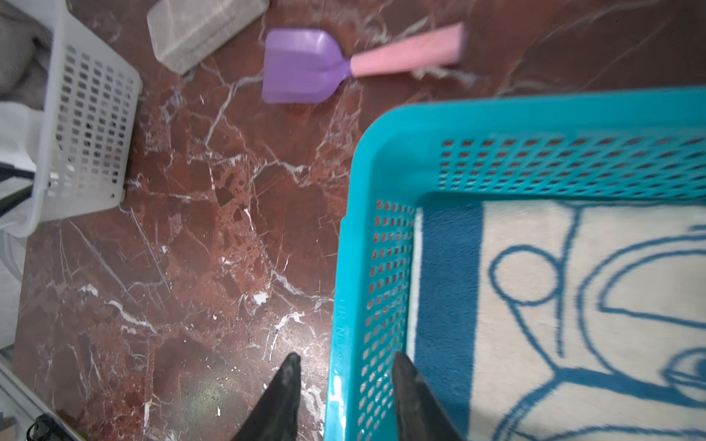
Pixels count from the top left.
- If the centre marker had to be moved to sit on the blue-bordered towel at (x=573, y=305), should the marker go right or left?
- right
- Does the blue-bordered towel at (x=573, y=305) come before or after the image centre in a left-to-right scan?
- after
